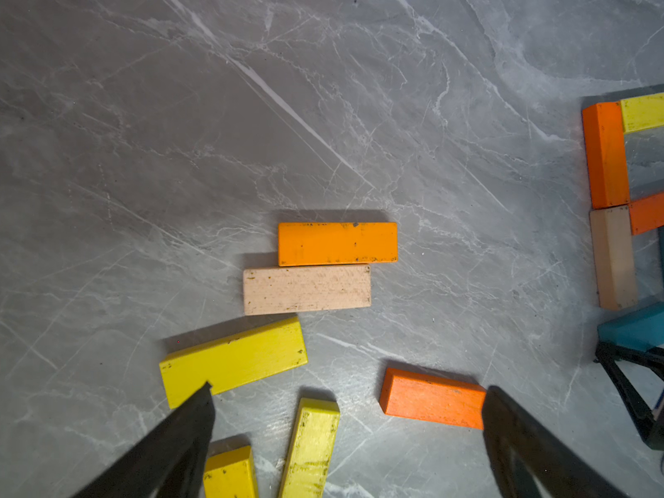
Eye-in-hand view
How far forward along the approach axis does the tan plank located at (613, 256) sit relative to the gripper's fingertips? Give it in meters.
The tan plank located at (613, 256): 0.163 meters.

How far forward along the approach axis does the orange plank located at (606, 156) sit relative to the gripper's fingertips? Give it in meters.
The orange plank located at (606, 156): 0.200 meters.

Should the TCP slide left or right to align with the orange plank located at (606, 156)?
I'd say right.

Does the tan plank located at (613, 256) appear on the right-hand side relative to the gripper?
Yep.

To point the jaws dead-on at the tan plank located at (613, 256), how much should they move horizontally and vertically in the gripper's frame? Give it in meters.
The in-plane displacement from the gripper axis to the tan plank located at (613, 256) amounts to 0.244 meters to the right and 0.037 meters down.

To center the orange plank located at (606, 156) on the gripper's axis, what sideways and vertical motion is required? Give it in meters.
Move 0.235 meters to the right and 0.041 meters up.

